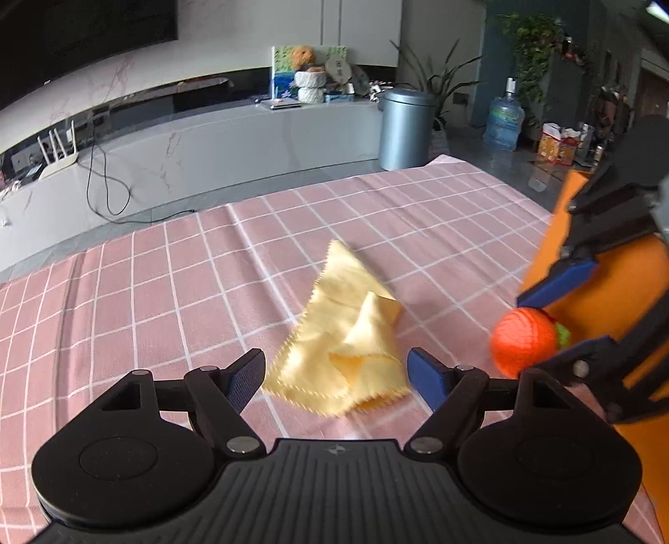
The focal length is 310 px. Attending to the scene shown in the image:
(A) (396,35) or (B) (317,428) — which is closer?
(B) (317,428)

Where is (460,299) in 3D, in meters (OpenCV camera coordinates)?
(0.091, 0.015, 0.216)

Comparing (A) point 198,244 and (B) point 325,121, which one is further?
(B) point 325,121

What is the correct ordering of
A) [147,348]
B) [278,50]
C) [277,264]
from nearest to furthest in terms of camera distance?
[147,348] → [277,264] → [278,50]

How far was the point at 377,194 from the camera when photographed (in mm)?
333

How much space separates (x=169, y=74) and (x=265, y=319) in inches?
54.83

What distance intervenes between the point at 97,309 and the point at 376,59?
1.754 meters

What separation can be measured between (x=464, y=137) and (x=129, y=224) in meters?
2.170

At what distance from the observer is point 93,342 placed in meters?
0.170

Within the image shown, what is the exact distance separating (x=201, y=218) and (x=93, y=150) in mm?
1133

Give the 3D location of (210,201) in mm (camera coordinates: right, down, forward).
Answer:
(-510, -315, 1161)

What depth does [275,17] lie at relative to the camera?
103.1cm

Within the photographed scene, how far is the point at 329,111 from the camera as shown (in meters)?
1.244

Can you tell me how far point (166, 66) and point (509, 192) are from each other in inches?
54.69

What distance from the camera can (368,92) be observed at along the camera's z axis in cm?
139.1

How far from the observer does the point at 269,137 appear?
119.5 centimetres

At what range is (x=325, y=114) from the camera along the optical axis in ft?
4.089

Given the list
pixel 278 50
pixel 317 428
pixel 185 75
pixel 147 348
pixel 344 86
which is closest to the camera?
pixel 317 428

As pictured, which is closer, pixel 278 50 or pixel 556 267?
pixel 556 267

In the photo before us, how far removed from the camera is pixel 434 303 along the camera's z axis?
0.213 meters

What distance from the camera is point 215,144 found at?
110.0cm

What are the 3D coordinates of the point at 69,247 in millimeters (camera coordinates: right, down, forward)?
(-1091, -129, 919)

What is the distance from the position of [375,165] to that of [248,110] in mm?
664
